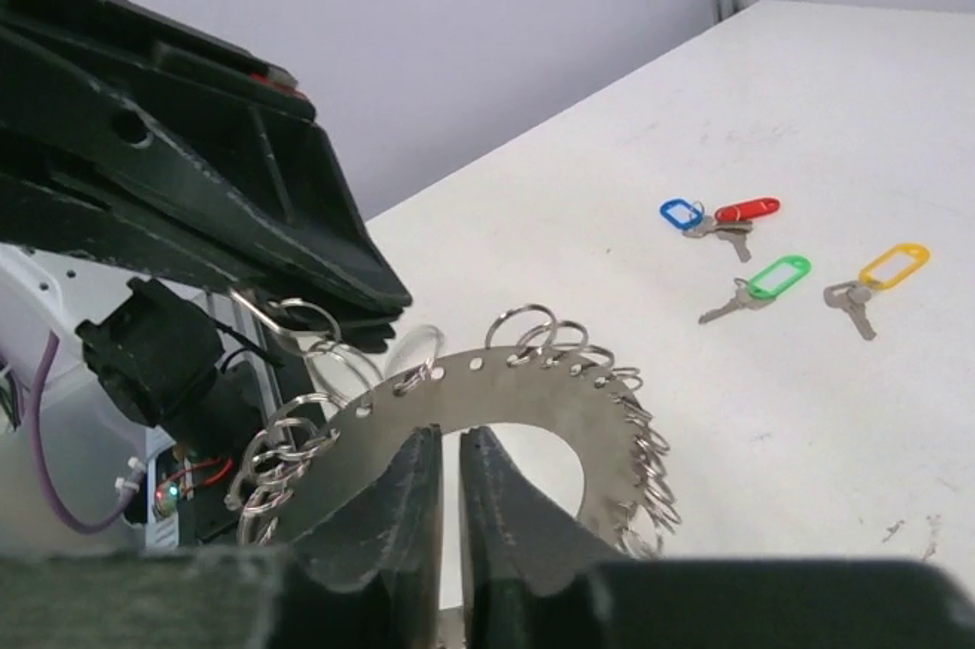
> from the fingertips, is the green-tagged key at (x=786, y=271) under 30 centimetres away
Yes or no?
no
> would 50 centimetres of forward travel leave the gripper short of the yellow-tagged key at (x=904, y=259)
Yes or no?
no
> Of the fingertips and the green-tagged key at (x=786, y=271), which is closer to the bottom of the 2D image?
the fingertips
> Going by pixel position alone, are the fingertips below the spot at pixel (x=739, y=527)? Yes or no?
no
